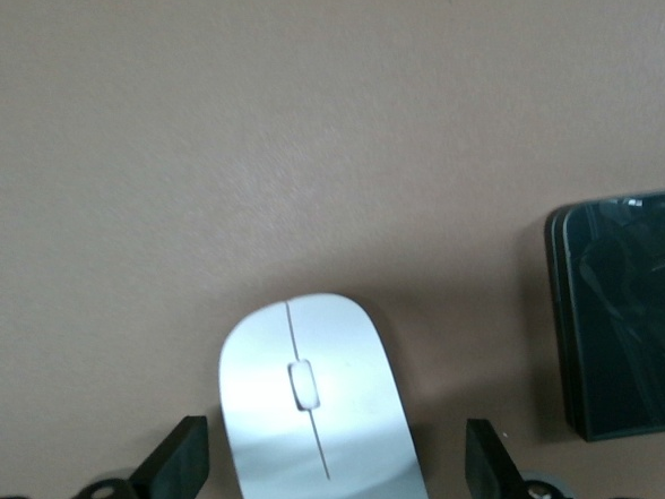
Where is the mouse near <321, 422> left-right relative to the gripper fingers, and how far?
0.3 cm left
In the gripper frame, how far must I translate up or down so I'm aligned with the mouse near <321, 422>?
1.5 cm up
